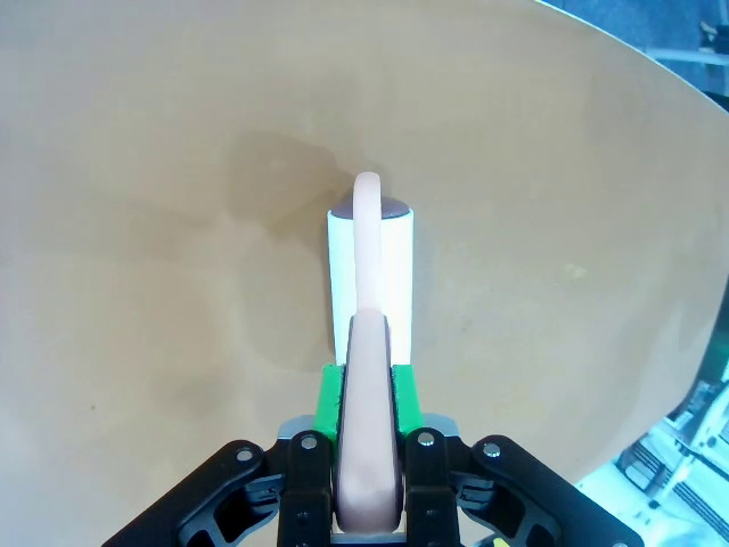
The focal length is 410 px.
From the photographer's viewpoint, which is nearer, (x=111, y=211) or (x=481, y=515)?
(x=481, y=515)

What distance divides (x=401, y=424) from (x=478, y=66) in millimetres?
222

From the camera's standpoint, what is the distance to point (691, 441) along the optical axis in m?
1.300

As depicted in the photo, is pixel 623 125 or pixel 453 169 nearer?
pixel 453 169

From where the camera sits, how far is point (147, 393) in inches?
8.41

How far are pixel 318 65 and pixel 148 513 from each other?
20.6 cm

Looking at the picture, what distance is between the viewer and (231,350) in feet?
0.748

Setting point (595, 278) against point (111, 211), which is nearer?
point (111, 211)

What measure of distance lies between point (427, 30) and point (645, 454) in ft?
11.645

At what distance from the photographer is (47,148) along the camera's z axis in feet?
0.496

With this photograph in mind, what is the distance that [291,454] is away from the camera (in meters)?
0.100

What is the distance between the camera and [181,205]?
0.192 m

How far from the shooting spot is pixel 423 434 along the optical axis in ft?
0.354

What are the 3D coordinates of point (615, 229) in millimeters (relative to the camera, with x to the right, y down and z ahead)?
(246, -49, 351)

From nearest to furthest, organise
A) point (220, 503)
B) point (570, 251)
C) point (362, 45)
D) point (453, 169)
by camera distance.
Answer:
point (220, 503)
point (362, 45)
point (453, 169)
point (570, 251)

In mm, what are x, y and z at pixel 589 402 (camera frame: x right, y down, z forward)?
(280, 152, 445)

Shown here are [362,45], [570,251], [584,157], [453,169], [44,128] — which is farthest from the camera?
[570,251]

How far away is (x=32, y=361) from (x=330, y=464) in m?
0.194

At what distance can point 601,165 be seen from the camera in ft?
1.029

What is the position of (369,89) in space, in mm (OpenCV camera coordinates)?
(3, -104, 211)

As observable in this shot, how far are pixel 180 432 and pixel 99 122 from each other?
0.608ft

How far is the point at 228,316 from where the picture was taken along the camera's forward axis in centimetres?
22.1

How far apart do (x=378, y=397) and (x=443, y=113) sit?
0.180 meters
